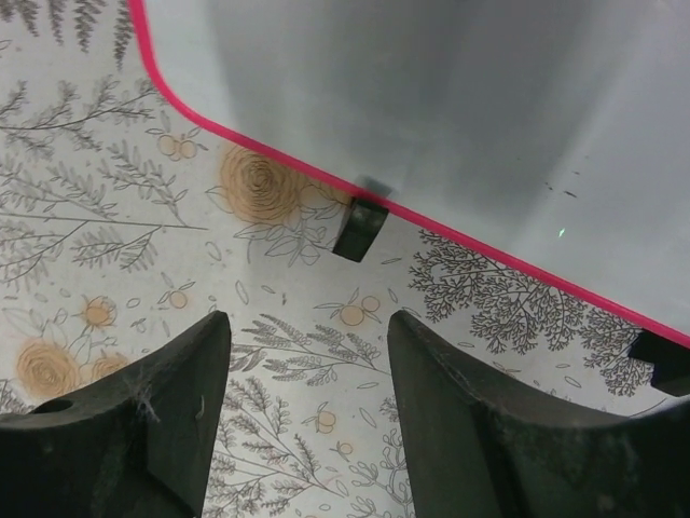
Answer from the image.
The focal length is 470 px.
Which has more distance from the camera: the point at (563, 355) or the point at (201, 476)?
The point at (563, 355).

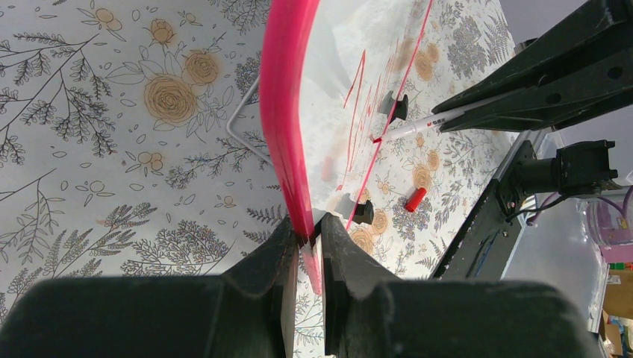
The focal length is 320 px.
Which has more distance from the camera: the point at (593, 242) or the point at (107, 187)?
The point at (593, 242).

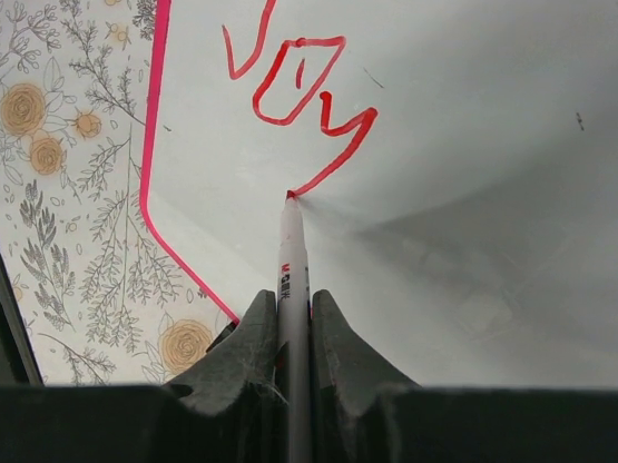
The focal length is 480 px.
Which has more distance from the camera: the point at (266, 373) or the point at (324, 100)?
The point at (324, 100).

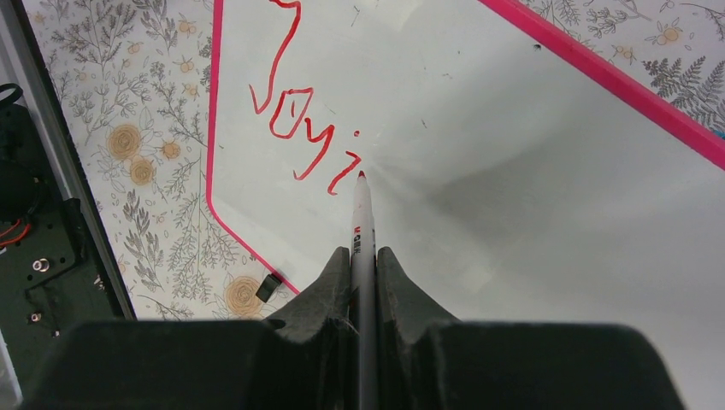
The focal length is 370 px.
Which has more distance from the camera: the point at (421, 96) or the point at (401, 250)?
The point at (401, 250).

